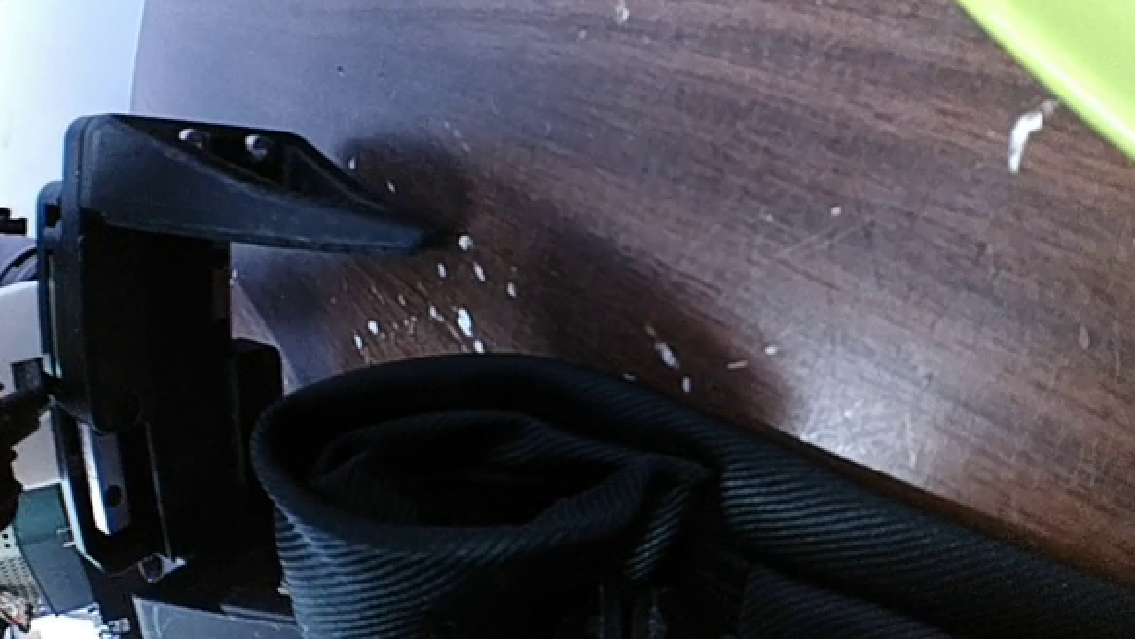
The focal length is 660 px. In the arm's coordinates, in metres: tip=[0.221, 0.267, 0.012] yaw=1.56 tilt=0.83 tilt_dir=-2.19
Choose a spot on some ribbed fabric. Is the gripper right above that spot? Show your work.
Ribbed fabric: at (518, 534)
Going straight down, the gripper lands at: (627, 600)
Offset right in the image ≈ 0.003 m
Offset up in the image ≈ 0.020 m
Image right, in the arm's axes = (cos(yaw), sin(yaw)) = (cos(1.56), sin(1.56)) = (0.011, 1.000)
Image up, in the arm's axes = (-sin(yaw), cos(yaw)) = (-1.000, 0.011)
Move = offset right × image right + offset up × image up = 0.003 × (0.011, 1.000) + 0.020 × (-1.000, 0.011) = (-0.020, 0.003) m
New position = tip + move = (0.221, 0.267) + (-0.020, 0.003) = (0.201, 0.270) m
Distance to move = √((-0.020)² + 0.003²) = 0.02022 m
Lined up (within 0.02 m)? 0.02022 ≥ 0.02, so no
